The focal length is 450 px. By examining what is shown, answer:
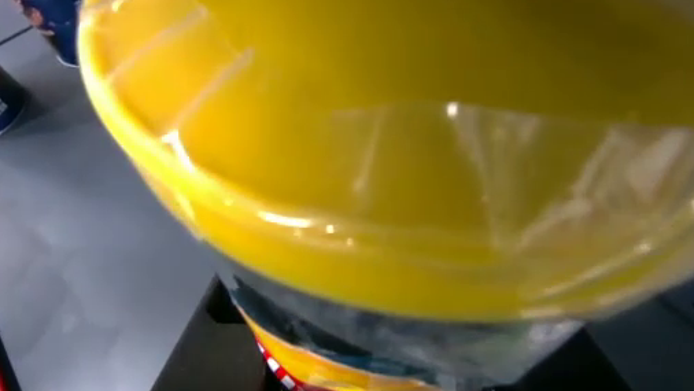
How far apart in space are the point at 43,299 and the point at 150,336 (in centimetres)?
7.7

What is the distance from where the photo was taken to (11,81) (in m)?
0.340

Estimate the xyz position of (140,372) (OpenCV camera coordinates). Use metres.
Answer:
(-0.113, 0.097, 0.241)

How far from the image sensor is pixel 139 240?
0.936 ft

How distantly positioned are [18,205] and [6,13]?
24.4cm

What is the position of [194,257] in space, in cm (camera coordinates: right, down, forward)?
(-9.5, 3.8, 27.6)

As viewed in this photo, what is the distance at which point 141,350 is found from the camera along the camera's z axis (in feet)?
0.812

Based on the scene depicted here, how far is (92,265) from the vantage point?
0.278 m

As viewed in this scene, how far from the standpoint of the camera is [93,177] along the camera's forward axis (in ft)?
1.034

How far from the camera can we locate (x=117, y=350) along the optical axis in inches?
9.78

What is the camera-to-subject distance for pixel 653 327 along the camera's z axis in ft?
0.766

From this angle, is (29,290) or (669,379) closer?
(669,379)

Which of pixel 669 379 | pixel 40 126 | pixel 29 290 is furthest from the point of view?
pixel 40 126

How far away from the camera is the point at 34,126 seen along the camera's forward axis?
0.346 meters

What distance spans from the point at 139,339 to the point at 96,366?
0.026 m

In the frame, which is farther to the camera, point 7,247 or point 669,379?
point 7,247

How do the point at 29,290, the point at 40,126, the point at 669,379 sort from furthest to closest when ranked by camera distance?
1. the point at 40,126
2. the point at 29,290
3. the point at 669,379

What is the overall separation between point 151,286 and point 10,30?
32.1 centimetres

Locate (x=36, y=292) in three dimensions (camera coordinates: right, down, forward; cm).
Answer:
(-19.1, 6.0, 27.0)

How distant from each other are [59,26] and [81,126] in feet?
0.242

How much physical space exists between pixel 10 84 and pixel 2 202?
95 millimetres

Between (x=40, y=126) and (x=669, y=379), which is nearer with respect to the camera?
(x=669, y=379)

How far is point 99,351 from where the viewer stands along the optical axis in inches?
9.78
